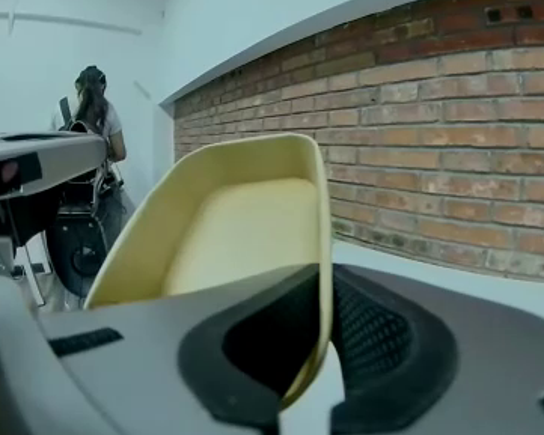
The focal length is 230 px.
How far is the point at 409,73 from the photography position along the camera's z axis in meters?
0.41

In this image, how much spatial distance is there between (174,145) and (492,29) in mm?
2265

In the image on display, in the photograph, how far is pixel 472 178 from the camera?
1.249 feet

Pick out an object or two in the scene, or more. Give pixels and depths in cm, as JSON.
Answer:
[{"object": "tray", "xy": [225, 231], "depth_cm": 18.1}]

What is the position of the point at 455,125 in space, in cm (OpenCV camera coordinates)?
(40.9, -18.7, 37.4)

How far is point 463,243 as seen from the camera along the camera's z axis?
1.427 feet

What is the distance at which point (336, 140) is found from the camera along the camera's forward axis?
2.119 ft

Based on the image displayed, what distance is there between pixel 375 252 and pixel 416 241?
125 mm

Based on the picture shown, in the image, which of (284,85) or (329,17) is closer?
(329,17)

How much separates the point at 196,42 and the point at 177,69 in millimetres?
373

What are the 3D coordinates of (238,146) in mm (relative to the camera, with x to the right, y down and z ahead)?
(-28, -55, 177)

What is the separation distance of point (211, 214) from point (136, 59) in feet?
7.68

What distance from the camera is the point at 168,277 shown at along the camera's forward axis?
0.18 m

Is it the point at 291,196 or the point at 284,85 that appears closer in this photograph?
the point at 291,196

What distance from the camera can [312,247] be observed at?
15.3 cm

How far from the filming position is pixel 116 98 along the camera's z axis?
5.607ft

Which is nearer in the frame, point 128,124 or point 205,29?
point 205,29

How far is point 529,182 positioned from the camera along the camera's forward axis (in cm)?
28.5
